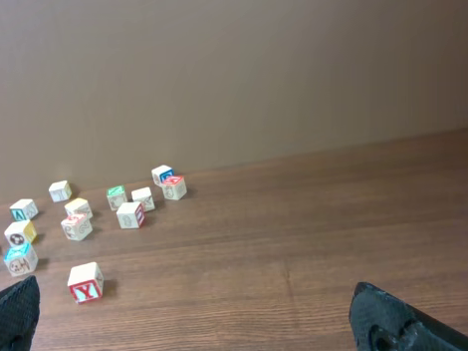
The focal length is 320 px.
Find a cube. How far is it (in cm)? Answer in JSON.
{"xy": [86, 280], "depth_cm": 36.1}
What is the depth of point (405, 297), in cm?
29.8
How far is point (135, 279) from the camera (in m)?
0.390
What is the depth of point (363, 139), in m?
0.609
